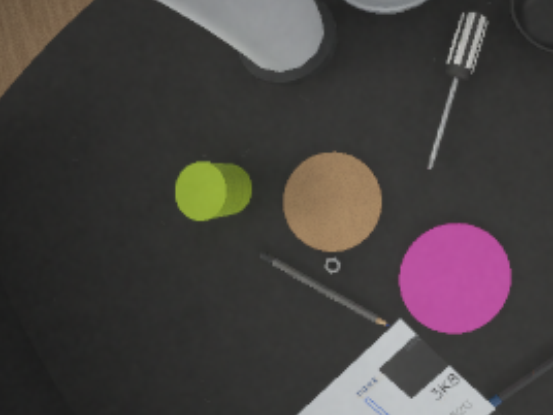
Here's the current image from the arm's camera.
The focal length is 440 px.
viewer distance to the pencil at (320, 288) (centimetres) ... 39.1
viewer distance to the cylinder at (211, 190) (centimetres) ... 35.4
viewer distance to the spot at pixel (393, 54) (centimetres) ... 36.9
